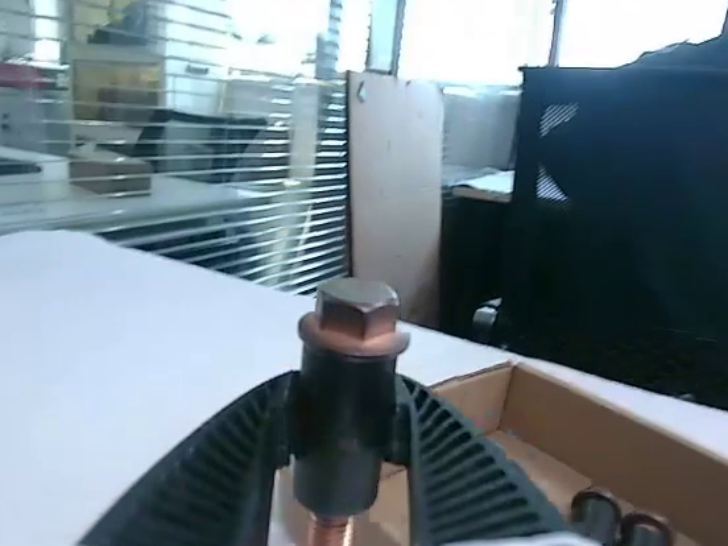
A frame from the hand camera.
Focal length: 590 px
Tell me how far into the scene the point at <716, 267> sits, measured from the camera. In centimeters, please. ~59.8 cm
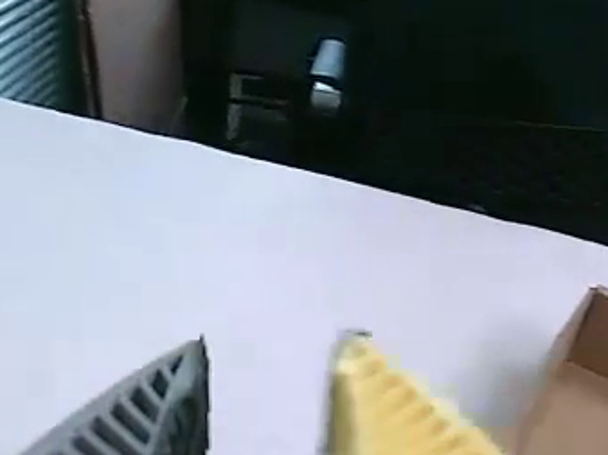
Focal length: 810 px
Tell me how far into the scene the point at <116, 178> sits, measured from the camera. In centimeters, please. ~45.5 cm
